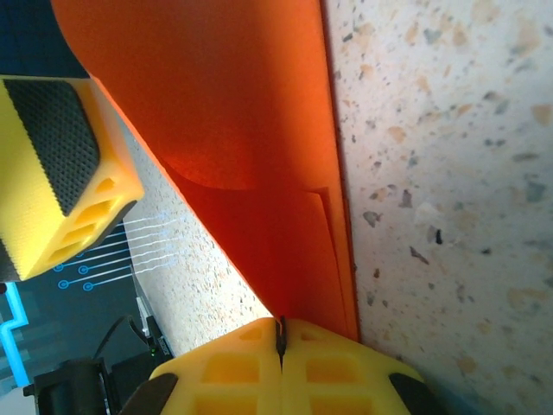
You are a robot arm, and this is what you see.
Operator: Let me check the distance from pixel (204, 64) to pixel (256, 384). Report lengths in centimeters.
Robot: 6.9
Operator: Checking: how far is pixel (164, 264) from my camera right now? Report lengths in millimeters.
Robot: 310
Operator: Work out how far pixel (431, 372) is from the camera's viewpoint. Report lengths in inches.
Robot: 2.5
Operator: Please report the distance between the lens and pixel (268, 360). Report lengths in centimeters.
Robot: 6.7
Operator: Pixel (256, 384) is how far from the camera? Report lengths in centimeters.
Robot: 6.0
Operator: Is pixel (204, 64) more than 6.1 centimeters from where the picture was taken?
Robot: yes
